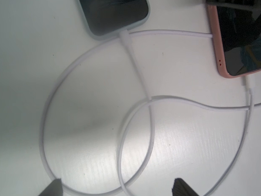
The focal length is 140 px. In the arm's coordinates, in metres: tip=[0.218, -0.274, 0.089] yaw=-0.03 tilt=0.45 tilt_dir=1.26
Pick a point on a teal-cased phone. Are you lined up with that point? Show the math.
Teal-cased phone: at (110, 4)
Where the gripper would land: (108, 145)
Offset right in the picture ≈ 0.002 m
Offset up in the picture ≈ 0.149 m
Picture right, in the arm's axes = (cos(yaw), sin(yaw)) = (cos(-0.03), sin(-0.03)) = (1.000, -0.030)
Picture up, in the arm's axes = (-sin(yaw), cos(yaw)) = (0.030, 1.000)
Move = offset right × picture right + offset up × picture up = 0.002 × (1.000, -0.030) + 0.149 × (0.030, 1.000) = (0.006, 0.149) m
Target = tip + move = (0.218, -0.274) + (0.006, 0.149) = (0.224, -0.125) m
Length of the move = √(0.006² + 0.149²) = 0.149 m
Lined up (within 0.02 m)? 0.149 ≥ 0.02, so no
